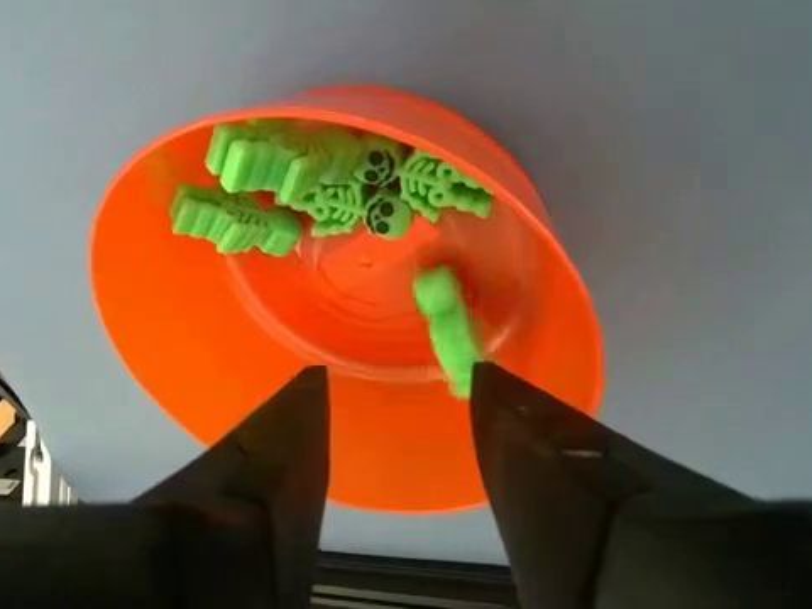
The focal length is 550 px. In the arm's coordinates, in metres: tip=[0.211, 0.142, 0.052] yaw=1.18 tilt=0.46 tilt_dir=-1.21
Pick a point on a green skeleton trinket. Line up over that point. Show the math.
Green skeleton trinket: at (447, 330)
Where the gripper would land: (449, 258)
Gap right in the picture ~ 0.003 m
Gap up in the picture ~ -0.016 m
Picture right, in the arm's axes = (cos(yaw), sin(yaw)) = (cos(1.18), sin(1.18)) = (0.381, 0.925)
Picture up, in the arm's axes = (-sin(yaw), cos(yaw)) = (-0.925, 0.381)
Move = gap right * picture right + gap up * picture up = 0.003 * (0.381, 0.925) + (-0.016) * (-0.925, 0.381) = (0.016, -0.003) m
New position = tip + move = (0.211, 0.142) + (0.016, -0.003) = (0.227, 0.139) m
Distance to move = sqrt(0.016**2 + (-0.003)**2) = 0.016 m
Lined up before moving (within 0.02 m)? 0.016 < 0.02, so yes
